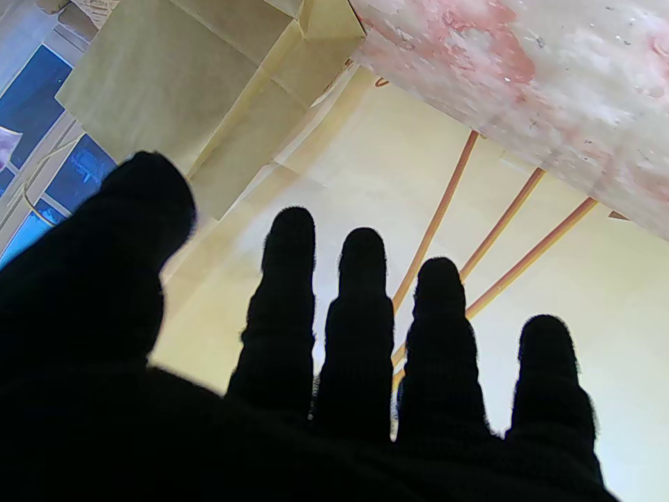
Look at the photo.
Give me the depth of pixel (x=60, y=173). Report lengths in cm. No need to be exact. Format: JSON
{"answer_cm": 69}
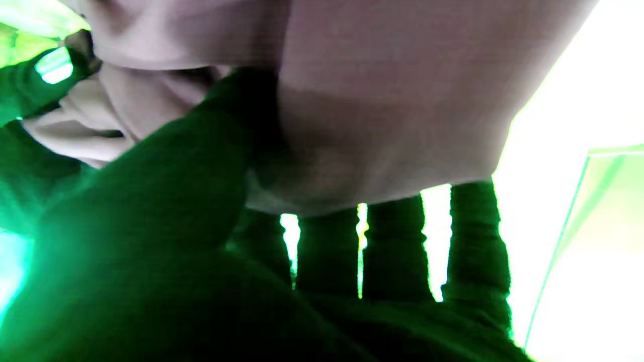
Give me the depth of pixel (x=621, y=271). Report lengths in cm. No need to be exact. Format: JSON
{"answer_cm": 35}
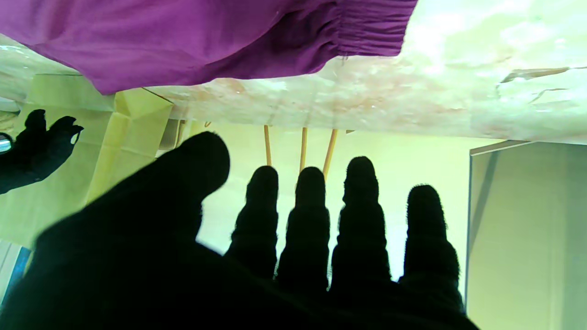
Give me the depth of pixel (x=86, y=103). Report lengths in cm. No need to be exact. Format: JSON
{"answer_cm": 40}
